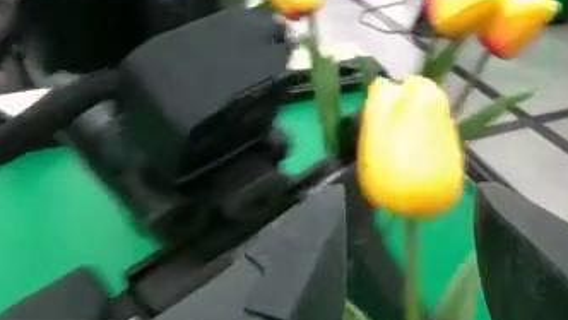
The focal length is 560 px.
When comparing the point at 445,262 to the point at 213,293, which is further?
the point at 445,262

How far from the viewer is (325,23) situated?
3.270 m

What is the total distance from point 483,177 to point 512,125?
1.828m

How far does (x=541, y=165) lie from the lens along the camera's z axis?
2.046 meters

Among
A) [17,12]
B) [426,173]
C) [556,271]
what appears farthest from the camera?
[17,12]

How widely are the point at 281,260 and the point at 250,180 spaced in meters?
0.143

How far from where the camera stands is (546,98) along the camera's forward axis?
8.112 ft

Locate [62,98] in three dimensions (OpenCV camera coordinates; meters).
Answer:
(-0.080, -0.023, 0.213)

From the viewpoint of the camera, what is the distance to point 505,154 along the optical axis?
2.113 meters

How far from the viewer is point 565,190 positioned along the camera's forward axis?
1.911 meters

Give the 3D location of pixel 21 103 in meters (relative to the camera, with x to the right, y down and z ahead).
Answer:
(-0.382, -0.085, 0.862)

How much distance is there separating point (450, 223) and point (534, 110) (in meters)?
2.059

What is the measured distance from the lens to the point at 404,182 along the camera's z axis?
17.6 centimetres

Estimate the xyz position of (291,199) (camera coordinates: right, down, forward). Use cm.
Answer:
(0.4, 1.5, 22.5)

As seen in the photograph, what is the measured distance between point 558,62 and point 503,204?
309.1cm

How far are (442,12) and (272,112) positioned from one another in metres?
0.144

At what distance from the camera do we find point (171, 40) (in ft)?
0.618

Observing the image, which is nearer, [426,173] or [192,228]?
[426,173]

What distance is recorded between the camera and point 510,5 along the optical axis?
287mm

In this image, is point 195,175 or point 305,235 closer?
point 305,235

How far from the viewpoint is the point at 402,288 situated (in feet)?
0.712

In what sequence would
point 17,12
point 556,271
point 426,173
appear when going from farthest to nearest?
point 17,12
point 426,173
point 556,271

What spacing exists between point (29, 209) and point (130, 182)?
483 mm
